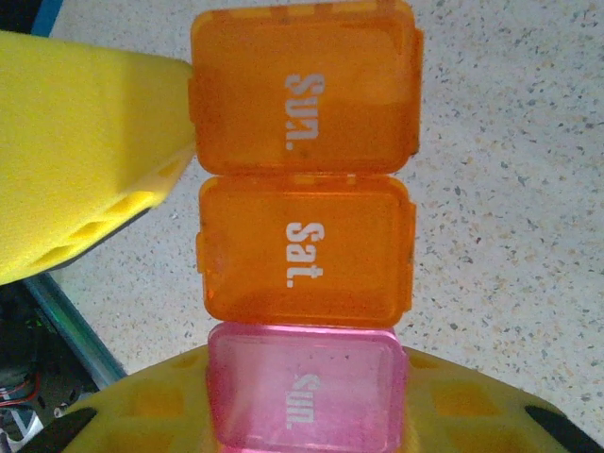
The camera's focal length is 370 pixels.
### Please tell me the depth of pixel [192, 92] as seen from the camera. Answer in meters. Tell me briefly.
In camera coordinates, pixel [192, 92] has a depth of 0.07 m.

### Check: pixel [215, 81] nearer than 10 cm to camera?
yes

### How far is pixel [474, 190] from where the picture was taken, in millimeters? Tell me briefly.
The z-distance from the camera to pixel [474, 190] is 202 mm.

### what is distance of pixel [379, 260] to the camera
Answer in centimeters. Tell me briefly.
Measured from the camera, pixel [379, 260] is 7 cm away.

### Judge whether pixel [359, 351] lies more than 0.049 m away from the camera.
yes

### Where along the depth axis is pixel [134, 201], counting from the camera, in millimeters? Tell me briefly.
The camera sees pixel [134, 201] at a depth of 85 mm.

